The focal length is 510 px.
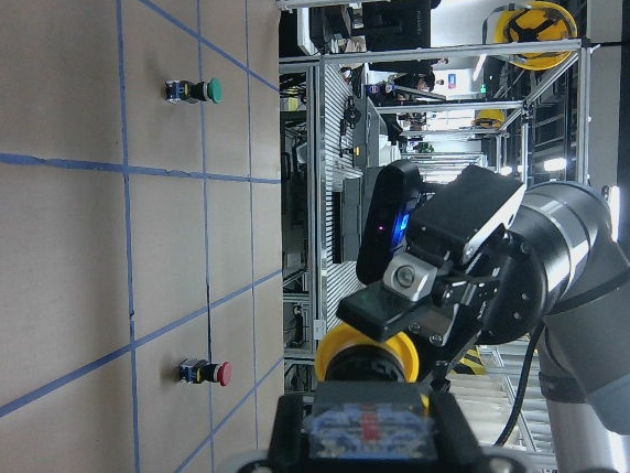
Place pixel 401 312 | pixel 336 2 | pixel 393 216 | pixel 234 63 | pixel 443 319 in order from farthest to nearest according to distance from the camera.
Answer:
pixel 336 2
pixel 234 63
pixel 393 216
pixel 443 319
pixel 401 312

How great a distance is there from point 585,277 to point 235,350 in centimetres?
82.9

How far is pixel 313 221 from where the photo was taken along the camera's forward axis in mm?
2003

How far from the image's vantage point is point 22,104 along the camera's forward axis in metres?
0.51

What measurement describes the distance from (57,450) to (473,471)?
23.08 inches

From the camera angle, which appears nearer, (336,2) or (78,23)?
(78,23)

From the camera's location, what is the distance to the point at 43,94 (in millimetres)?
542

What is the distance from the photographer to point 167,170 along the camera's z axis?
2.608 feet

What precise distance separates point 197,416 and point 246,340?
25.9cm

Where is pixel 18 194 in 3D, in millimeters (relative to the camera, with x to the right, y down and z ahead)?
(-293, -41, 510)

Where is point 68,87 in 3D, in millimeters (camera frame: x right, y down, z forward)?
(-276, -167, 579)

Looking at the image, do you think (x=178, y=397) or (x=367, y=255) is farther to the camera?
(x=178, y=397)

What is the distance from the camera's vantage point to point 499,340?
0.939ft

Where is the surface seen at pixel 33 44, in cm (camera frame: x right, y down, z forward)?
(-28.8, -19.6, 52.7)

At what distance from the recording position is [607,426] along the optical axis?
1.272 ft

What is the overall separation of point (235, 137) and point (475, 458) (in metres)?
1.00

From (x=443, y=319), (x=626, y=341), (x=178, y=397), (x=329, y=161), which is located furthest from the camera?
(x=329, y=161)

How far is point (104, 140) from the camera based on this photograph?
0.64m

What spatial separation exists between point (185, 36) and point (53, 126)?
0.36 meters

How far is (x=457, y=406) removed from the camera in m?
0.14

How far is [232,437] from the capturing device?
1071 mm

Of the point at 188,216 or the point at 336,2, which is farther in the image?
the point at 336,2

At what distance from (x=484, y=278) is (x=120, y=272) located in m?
0.55
